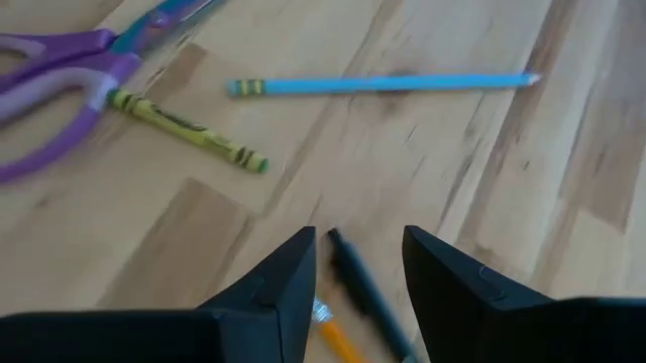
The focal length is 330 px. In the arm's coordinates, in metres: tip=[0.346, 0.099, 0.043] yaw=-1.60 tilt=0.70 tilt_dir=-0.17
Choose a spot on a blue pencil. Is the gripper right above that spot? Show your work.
Blue pencil: pixel (384, 83)
Going straight down, the gripper lands at: (337, 255)
Gap right in the picture ≈ 0.026 m
Gap up in the picture ≈ 0.097 m
Picture right, in the arm's axes = (cos(yaw), sin(yaw)) = (cos(-1.60), sin(-1.60)) = (-0.029, -1.000)
Picture up, in the arm's axes = (-sin(yaw), cos(yaw)) = (1.000, -0.029)
Move = gap right × picture right + gap up × picture up = 0.026 × (-0.029, -1.000) + 0.097 × (1.000, -0.029) = (0.096, -0.029) m
New position = tip + move = (0.346, 0.099) + (0.096, -0.029) = (0.442, 0.070) m
Length of the move = √(0.096² + (-0.029)²) = 0.100 m
Lined up (within 0.02 m)? 0.100 ≥ 0.02, so no
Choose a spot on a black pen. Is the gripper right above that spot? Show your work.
Black pen: pixel (362, 282)
Going straight down, the gripper lands at: (337, 255)
Gap right in the picture ≈ 0.011 m
Gap up in the picture ≈ -0.013 m
Picture right, in the arm's axes = (cos(yaw), sin(yaw)) = (cos(-1.60), sin(-1.60)) = (-0.029, -1.000)
Picture up, in the arm's axes = (-sin(yaw), cos(yaw)) = (1.000, -0.029)
Move = gap right × picture right + gap up × picture up = 0.011 × (-0.029, -1.000) + (-0.013) × (1.000, -0.029) = (-0.013, -0.011) m
New position = tip + move = (0.346, 0.099) + (-0.013, -0.011) = (0.333, 0.088) m
Length of the move = √((-0.013)² + (-0.011)²) = 0.017 m
Lined up (within 0.02 m)? 0.017 < 0.02, so yes
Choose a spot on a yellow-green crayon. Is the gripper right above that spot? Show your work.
Yellow-green crayon: pixel (187, 129)
Going straight down, the gripper lands at: (337, 255)
Gap right in the picture ≈ -0.077 m
Gap up in the picture ≈ 0.060 m
Picture right, in the arm's axes = (cos(yaw), sin(yaw)) = (cos(-1.60), sin(-1.60)) = (-0.029, -1.000)
Picture up, in the arm's axes = (-sin(yaw), cos(yaw)) = (1.000, -0.029)
Move = gap right × picture right + gap up × picture up = -0.077 × (-0.029, -1.000) + 0.060 × (1.000, -0.029) = (0.062, 0.075) m
New position = tip + move = (0.346, 0.099) + (0.062, 0.075) = (0.408, 0.174) m
Length of the move = √(0.062² + 0.075²) = 0.097 m
Lined up (within 0.02 m)? 0.097 ≥ 0.02, so no
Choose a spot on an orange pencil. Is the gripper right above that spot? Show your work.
Orange pencil: pixel (333, 331)
Going straight down, the gripper lands at: (337, 255)
Gap right in the picture ≈ -0.002 m
Gap up in the picture ≈ -0.034 m
Picture right, in the arm's axes = (cos(yaw), sin(yaw)) = (cos(-1.60), sin(-1.60)) = (-0.029, -1.000)
Picture up, in the arm's axes = (-sin(yaw), cos(yaw)) = (1.000, -0.029)
Move = gap right × picture right + gap up × picture up = -0.002 × (-0.029, -1.000) + (-0.034) × (1.000, -0.029) = (-0.034, 0.003) m
New position = tip + move = (0.346, 0.099) + (-0.034, 0.003) = (0.312, 0.102) m
Length of the move = √((-0.034)² + 0.003²) = 0.034 m
Lined up (within 0.02 m)? 0.034 ≥ 0.02, so no
